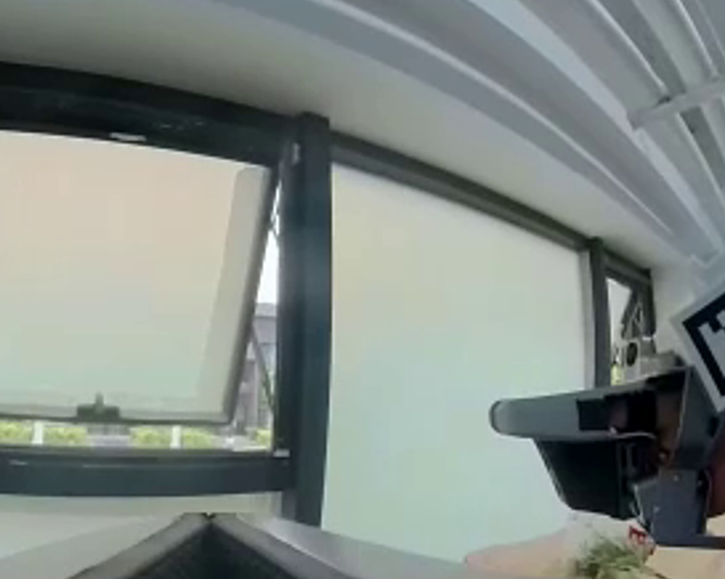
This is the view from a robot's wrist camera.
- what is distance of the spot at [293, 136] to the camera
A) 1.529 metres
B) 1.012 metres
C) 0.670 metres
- B
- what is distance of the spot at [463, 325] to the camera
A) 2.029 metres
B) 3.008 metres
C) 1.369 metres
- C
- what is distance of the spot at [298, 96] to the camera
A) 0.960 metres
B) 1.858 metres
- A
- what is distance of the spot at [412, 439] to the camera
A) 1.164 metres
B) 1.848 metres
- A
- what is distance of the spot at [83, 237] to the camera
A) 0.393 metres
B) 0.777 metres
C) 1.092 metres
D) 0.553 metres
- B
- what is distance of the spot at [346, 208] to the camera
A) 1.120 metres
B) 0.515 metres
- A
